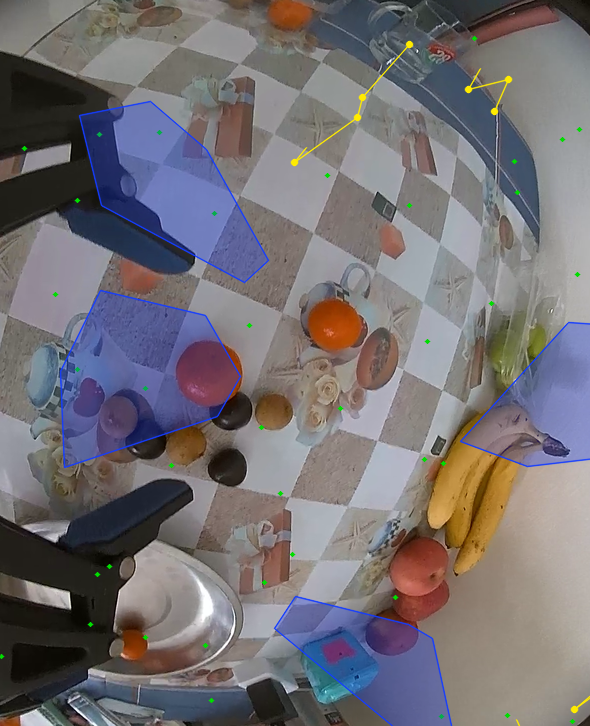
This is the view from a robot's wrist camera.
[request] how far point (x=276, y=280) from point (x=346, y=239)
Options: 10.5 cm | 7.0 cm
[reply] 7.0 cm
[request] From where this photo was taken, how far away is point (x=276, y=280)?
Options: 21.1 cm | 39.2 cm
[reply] 21.1 cm
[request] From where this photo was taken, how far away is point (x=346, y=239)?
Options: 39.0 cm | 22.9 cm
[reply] 22.9 cm
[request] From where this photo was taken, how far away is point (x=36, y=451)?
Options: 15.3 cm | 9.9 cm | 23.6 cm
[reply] 15.3 cm
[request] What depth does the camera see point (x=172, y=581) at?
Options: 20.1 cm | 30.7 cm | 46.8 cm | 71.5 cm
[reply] 20.1 cm
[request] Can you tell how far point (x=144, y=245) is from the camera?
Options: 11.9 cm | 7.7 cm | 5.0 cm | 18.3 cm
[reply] 7.7 cm
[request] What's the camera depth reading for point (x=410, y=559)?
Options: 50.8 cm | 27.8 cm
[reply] 27.8 cm
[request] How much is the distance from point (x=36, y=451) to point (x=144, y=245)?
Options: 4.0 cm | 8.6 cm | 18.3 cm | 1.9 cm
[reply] 18.3 cm
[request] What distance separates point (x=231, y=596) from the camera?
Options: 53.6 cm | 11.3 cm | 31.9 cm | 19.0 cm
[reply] 19.0 cm
